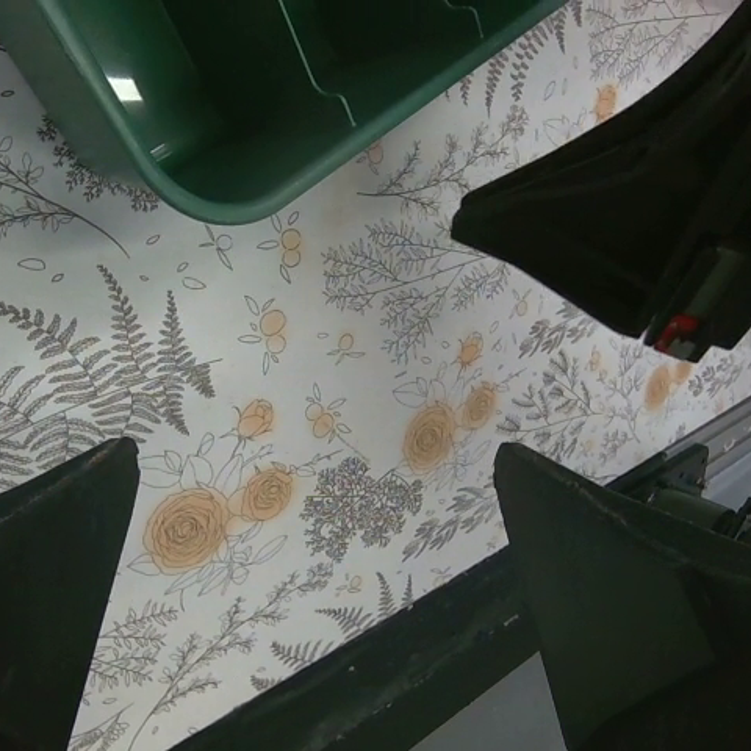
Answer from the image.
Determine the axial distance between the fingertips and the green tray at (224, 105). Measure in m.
0.139
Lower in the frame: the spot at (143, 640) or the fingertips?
The spot at (143, 640)
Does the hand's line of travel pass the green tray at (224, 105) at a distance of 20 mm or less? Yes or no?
No
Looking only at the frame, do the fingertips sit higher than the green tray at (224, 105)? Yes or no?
No
